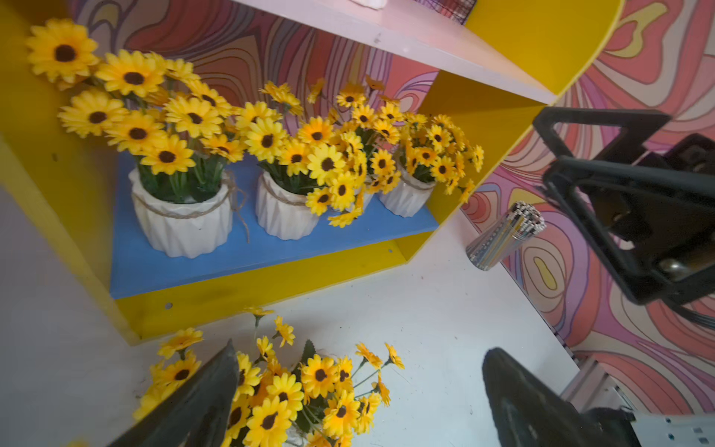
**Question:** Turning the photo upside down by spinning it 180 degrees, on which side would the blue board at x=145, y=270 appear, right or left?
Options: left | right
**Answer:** right

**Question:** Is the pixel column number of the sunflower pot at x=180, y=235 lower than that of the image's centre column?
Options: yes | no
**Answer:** yes

